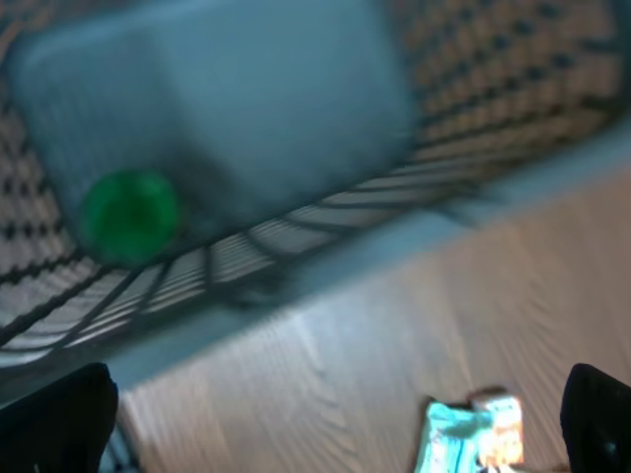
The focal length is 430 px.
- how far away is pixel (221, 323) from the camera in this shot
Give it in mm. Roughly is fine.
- Around 171 mm
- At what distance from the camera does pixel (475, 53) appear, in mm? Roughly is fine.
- Around 354 mm
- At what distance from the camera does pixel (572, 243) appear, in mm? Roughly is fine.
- Around 530 mm
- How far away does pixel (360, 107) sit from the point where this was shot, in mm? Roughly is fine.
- Around 443 mm
